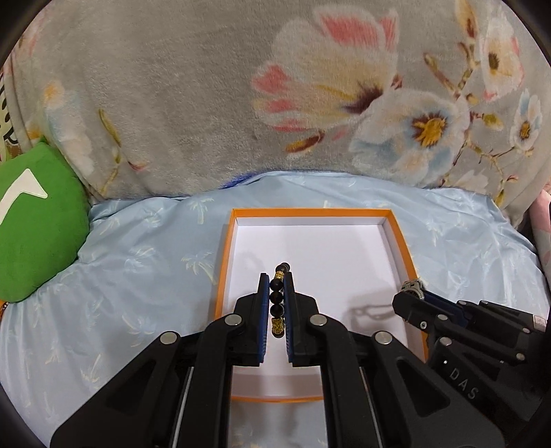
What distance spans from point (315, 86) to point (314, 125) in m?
0.057

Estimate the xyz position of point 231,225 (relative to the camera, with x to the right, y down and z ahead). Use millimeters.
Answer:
(-52, 1, 248)

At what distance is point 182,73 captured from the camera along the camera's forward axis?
18.6 cm

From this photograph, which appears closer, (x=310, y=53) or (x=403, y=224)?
(x=310, y=53)

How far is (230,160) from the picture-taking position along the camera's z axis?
299mm

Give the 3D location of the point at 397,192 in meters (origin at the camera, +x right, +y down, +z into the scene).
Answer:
(0.194, -0.050, 0.293)

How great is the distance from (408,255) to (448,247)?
11.7 centimetres

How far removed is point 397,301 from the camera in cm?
13.3

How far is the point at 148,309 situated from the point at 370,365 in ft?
0.758

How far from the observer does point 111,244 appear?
237 millimetres

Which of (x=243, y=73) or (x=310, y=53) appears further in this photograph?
(x=243, y=73)

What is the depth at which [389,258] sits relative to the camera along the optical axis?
0.240 meters

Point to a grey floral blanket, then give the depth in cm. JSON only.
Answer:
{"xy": [276, 86], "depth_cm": 21.3}

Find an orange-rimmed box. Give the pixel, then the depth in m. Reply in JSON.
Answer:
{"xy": [401, 241], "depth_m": 0.225}

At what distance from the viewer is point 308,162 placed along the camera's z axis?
1.007ft

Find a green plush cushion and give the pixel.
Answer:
(34, 221)

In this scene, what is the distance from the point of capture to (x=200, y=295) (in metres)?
0.214

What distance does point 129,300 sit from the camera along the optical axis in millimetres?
199

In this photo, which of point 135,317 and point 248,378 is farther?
point 135,317

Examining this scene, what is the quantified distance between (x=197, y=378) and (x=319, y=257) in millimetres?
215
